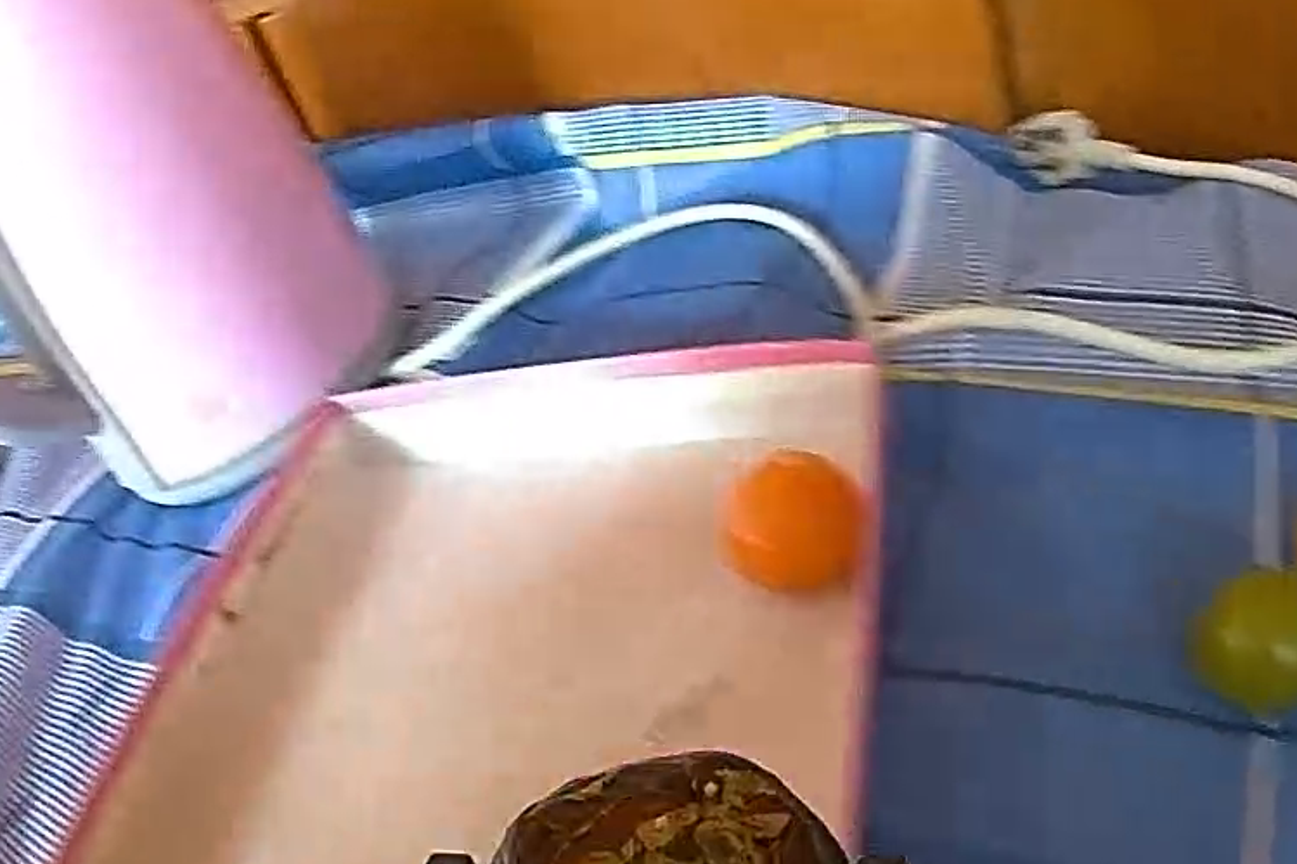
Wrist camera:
Operator: How wide must the gripper open to fit around the orange at 795,516?
Robot: 3.4 centimeters
Operator: Hey, which is nearer the camera, the green fruit or the tray?
Robot: the green fruit
